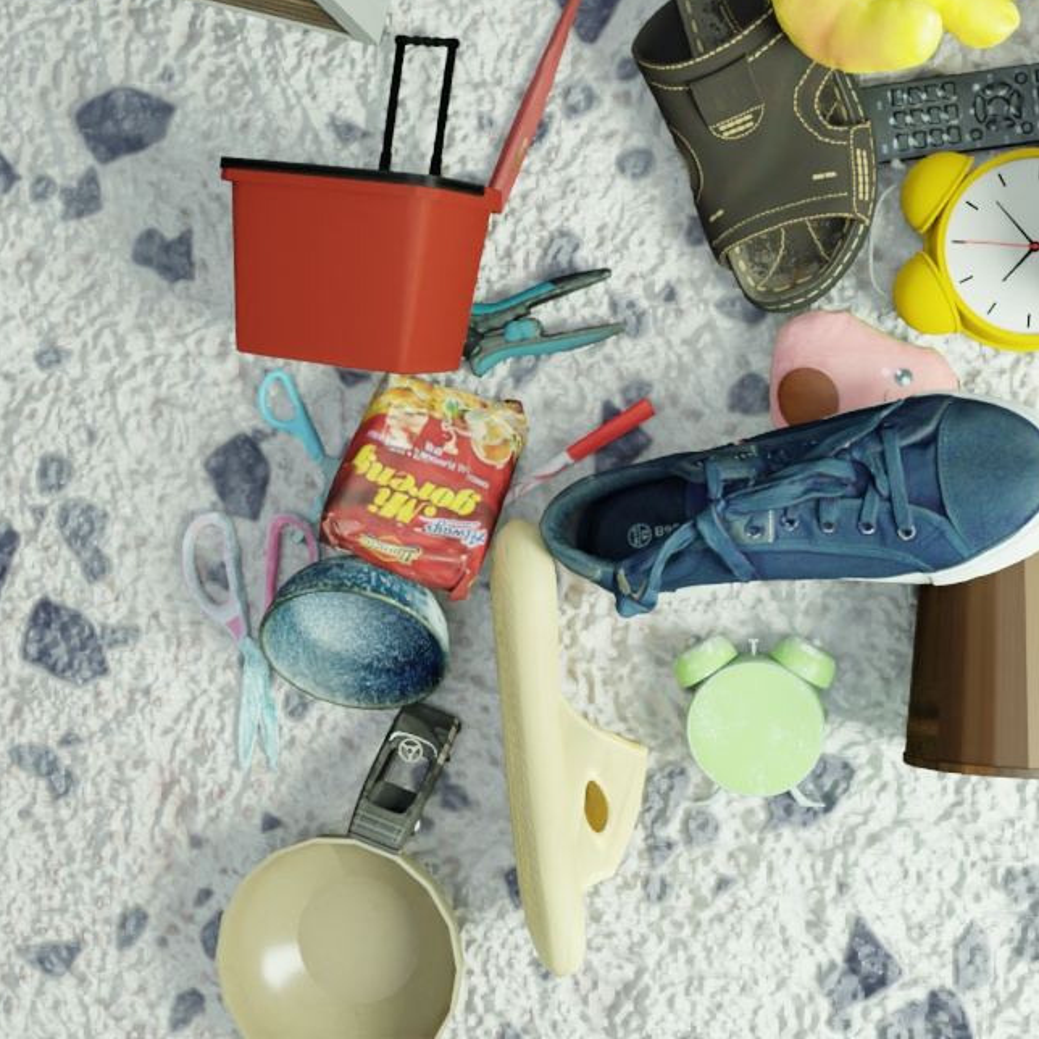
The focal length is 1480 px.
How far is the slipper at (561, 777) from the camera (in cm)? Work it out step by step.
Opposite edges: (532, 523), (573, 974)
True span across the line of sight ~ 26.6 cm
Span in pixels = sqrt((573 - 532)**2 + (974 - 523)**2) = 453 px
Distance = focal length * true span / span in pixels = 1480 * 26.6 / 453 = 86.9 cm
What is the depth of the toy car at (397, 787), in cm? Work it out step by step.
Opposite edges: (434, 706), (371, 846)
True span across the line of sight ~ 9.2 cm
Span in pixels = sqrt((434 - 371)**2 + (846 - 706)**2) = 154 px
Distance = focal length * true span / span in pixels = 1480 * 9.2 / 154 = 88.4 cm
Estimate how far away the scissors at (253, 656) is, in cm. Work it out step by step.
Opposite edges: (286, 514), (274, 769)
True span across the line of sight ~ 16.2 cm
Span in pixels = sqrt((286 - 274)**2 + (769 - 514)**2) = 255 px
Distance = focal length * true span / span in pixels = 1480 * 16.2 / 255 = 94.0 cm
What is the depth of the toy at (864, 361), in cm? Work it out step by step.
Opposite edges: (771, 416), (957, 376)
True span across the line of sight ~ 11.0 cm
Span in pixels = sqrt((957 - 771)**2 + (416 - 376)**2) = 190 px
Distance = focal length * true span / span in pixels = 1480 * 11.0 / 190 = 85.7 cm
